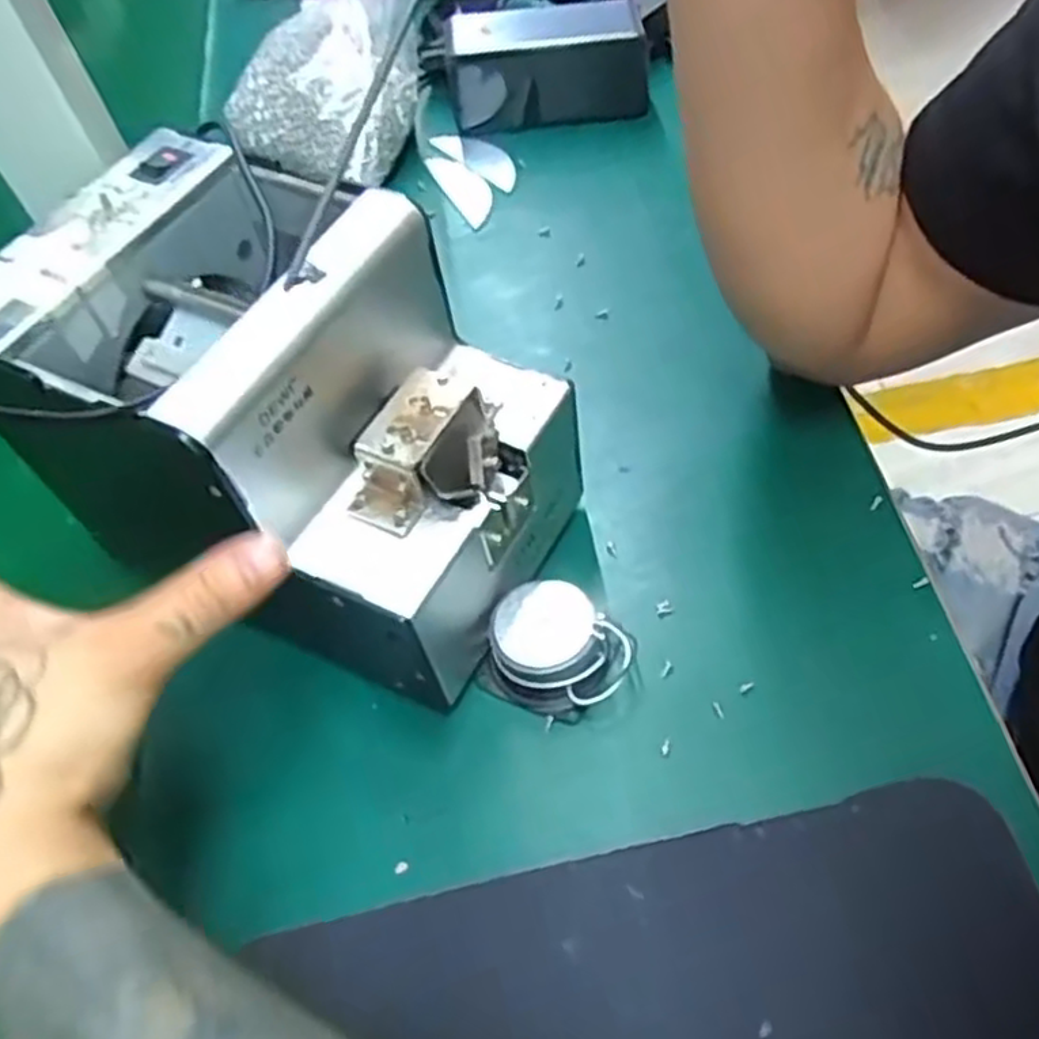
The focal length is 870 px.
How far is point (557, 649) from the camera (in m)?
0.344
